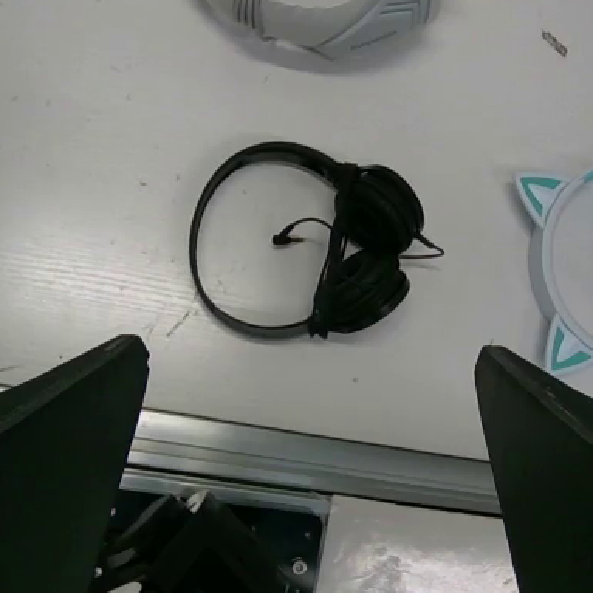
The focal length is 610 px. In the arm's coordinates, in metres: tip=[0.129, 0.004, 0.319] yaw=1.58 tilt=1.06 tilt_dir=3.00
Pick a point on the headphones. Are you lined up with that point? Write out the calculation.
Headphones: at (380, 209)
Going straight down, the gripper lands at: (219, 372)
Offset right in the picture ≈ 0.104 m
Offset up in the picture ≈ 0.114 m
Picture right, in the arm's axes = (cos(yaw), sin(yaw)) = (cos(1.58), sin(1.58)) = (-0.009, 1.000)
Picture up, in the arm's axes = (-sin(yaw), cos(yaw)) = (-1.000, -0.009)
Move = offset right × picture right + offset up × picture up = 0.104 × (-0.009, 1.000) + 0.114 × (-1.000, -0.009) = (-0.115, 0.103) m
Target = tip + move = (0.129, 0.004) + (-0.115, 0.103) = (0.014, 0.107) m
Distance to move = √((-0.115)² + 0.103²) = 0.154 m
Lined up (within 0.02 m)? 0.154 ≥ 0.02, so no
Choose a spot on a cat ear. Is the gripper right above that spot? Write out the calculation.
Cat ear: at (538, 189)
Going straight down, the gripper lands at: (219, 372)
Offset right in the picture ≈ 0.258 m
Offset up in the picture ≈ 0.155 m
Picture right, in the arm's axes = (cos(yaw), sin(yaw)) = (cos(1.58), sin(1.58)) = (-0.009, 1.000)
Picture up, in the arm's axes = (-sin(yaw), cos(yaw)) = (-1.000, -0.009)
Move = offset right × picture right + offset up × picture up = 0.258 × (-0.009, 1.000) + 0.155 × (-1.000, -0.009) = (-0.157, 0.257) m
Target = tip + move = (0.129, 0.004) + (-0.157, 0.257) = (-0.028, 0.261) m
Distance to move = √((-0.157)² + 0.257²) = 0.301 m
Lined up (within 0.02 m)? 0.301 ≥ 0.02, so no
